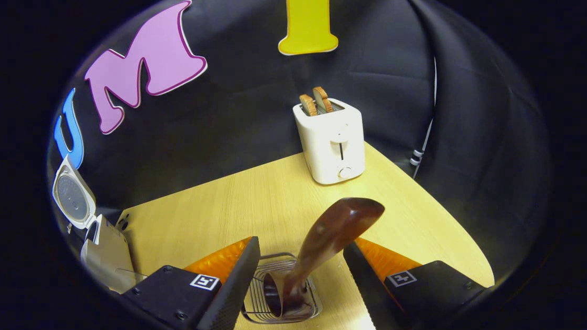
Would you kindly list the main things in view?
Toaster, bread, brown utensil, wire basket, table, colourful letters
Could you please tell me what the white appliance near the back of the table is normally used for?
Toasting bread
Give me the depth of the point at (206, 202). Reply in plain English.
The camera sees the point at (206, 202) at a depth of 409 millimetres.
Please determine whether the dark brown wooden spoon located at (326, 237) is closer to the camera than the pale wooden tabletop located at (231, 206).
Yes
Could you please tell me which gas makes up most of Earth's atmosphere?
Nitrogen
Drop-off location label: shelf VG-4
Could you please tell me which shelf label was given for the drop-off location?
The drop-off location is shelf VG-4.
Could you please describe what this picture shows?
A gripper is holding a dark brown wooden utensil above a pale wooden table with a white toaster on it, in front of a black curtain with colourful letters.
